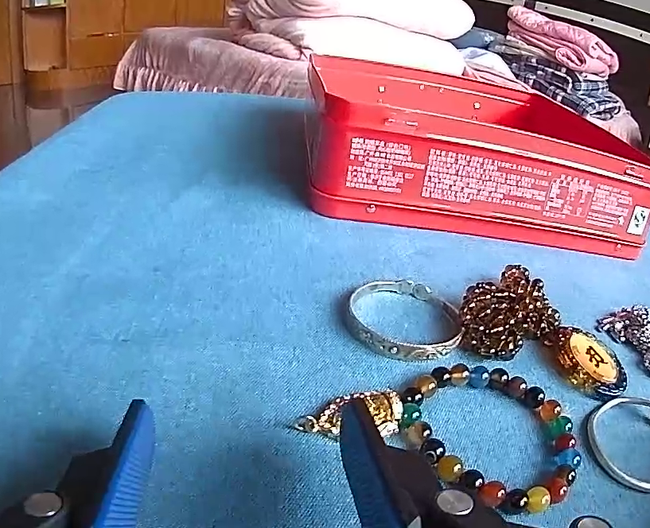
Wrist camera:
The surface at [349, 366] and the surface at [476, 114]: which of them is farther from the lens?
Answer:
the surface at [476, 114]
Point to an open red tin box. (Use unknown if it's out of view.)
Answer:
[478, 172]
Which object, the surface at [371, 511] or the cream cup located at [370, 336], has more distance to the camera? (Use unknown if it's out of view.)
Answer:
unknown
